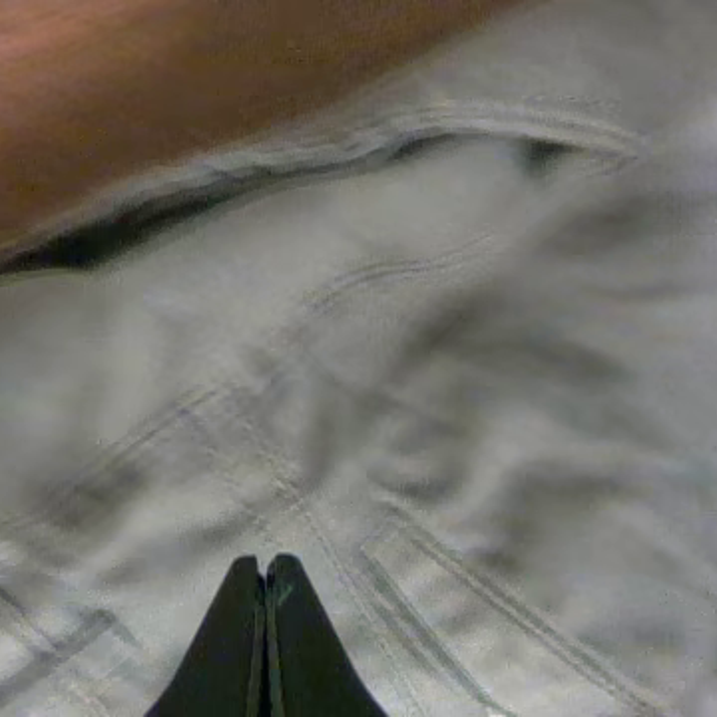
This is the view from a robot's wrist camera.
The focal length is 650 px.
- Please report the left/right offset of the grey garment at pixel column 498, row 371 from the gripper. Tell me briefly.
- My estimate is 6.4 cm to the right.
- How far is the stitched welt pocket at pixel column 498, row 660 from the tool's pointing line, up or down, in the wrist camera image? Tell me briefly.
- Offset is 7.9 cm down.
- Operator question: is the stitched welt pocket at pixel column 498, row 660 on the right of the gripper? Return a boolean.
- True
- Tell me the along-axis distance from the gripper's tips to the stitched welt pocket at pixel column 498, row 660. Tell me briefly.
- It's 5.1 cm.
